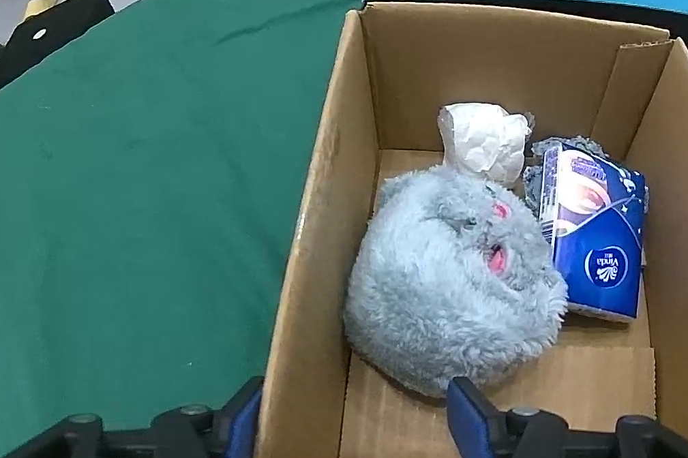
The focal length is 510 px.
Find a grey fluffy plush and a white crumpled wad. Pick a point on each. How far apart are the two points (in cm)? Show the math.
Grey fluffy plush: pixel (449, 290), depth ≈ 15.3 cm
White crumpled wad: pixel (481, 135), depth ≈ 21.8 cm
Gap in the image plane ≈ 7.1 cm
Depth gap = 21.8 - 15.3 = 6.5 cm
Total distance = √(gap in the image plane² + depth gap²) = √(7.1² + 6.5²) = 9.6 cm
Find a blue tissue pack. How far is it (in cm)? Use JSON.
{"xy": [597, 239], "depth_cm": 18.9}
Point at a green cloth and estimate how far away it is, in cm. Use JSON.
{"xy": [59, 167], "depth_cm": 33.2}
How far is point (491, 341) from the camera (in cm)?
15.1
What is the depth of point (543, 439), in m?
0.09
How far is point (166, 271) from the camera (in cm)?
27.0
